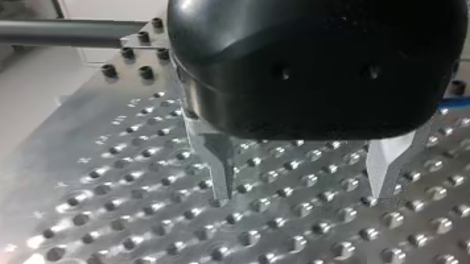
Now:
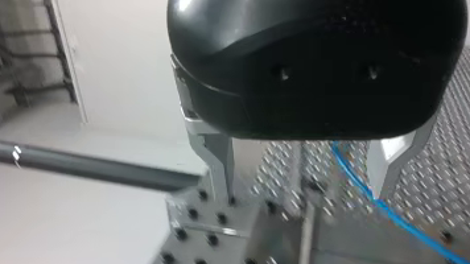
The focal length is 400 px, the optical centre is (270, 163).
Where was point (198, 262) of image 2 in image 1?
[144, 70]
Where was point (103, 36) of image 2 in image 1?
out of view
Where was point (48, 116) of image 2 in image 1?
[46, 60]
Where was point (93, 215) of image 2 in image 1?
hidden
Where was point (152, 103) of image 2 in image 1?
hidden
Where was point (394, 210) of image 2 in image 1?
hidden
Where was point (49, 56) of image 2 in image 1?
out of view
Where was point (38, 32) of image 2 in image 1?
out of view
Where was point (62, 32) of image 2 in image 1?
out of view
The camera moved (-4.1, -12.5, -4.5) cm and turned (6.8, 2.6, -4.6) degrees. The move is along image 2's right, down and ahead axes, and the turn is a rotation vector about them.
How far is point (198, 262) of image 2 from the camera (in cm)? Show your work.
Match in image 1: (144, 70)
Lens distortion: small
Corrected for the turn = (144, 70) rotated by (-6.8, -2.6, 4.6) degrees = (133, 107)
Parallax in y = 107 - 262 = -155 px
Pixels from centre = 107 - 163 = -56 px
Depth = (focal length * move down - pixels from centre * move ahead) / parallax = (400 * (-12.5) - (-56) * (-4.5)) / (-155) = (-5000 - 252) / (-155) = -5252 / (-155) = 33.9 cm
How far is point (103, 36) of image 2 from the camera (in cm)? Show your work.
Match in image 1: out of view, so can't triangulate
Estimated depth: about 163.1 cm
